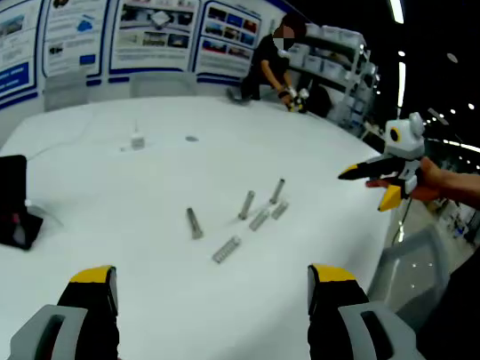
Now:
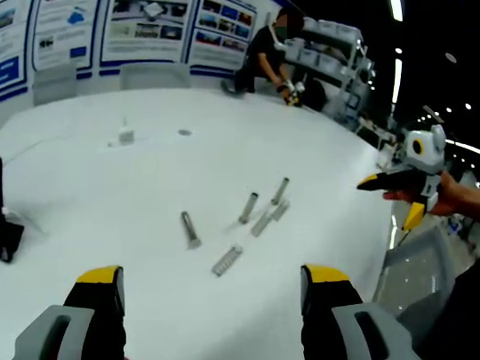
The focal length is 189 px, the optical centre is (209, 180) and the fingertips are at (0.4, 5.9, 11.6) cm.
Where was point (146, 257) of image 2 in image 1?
[151, 248]
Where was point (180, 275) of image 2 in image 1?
[184, 262]
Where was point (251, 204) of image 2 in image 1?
[249, 202]
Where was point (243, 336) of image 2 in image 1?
[245, 332]
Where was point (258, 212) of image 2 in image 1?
[256, 210]
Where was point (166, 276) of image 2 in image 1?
[171, 263]
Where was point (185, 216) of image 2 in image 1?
[190, 212]
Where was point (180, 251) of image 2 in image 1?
[184, 241]
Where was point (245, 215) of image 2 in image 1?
[244, 212]
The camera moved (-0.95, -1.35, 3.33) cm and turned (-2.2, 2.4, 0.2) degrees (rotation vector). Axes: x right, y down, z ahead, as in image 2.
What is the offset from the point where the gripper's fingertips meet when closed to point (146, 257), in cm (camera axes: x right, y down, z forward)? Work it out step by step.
Match in image 1: (151, 248)
Lens distortion: too large to triangulate
Depth by eye ≈ 21.7 cm
Right of the camera ≈ -8.0 cm
Down from the camera ≈ 9.8 cm
Offset = (right, down, depth) - fingertips = (-8.0, 9.8, 21.7) - (0.4, 5.9, 11.6) = (-8.4, 3.9, 10.1) cm
Between the fingers? no
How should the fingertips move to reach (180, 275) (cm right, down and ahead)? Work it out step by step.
Match in image 1: (184, 262)
Lens distortion: too large to triangulate
Depth by eye ≈ 20.8 cm
Right of the camera ≈ -3.5 cm
Down from the camera ≈ 11.5 cm
Offset = (right, down, depth) - fingertips = (-3.5, 11.5, 20.8) - (0.4, 5.9, 11.6) = (-3.9, 5.6, 9.2) cm
Between the fingers? no
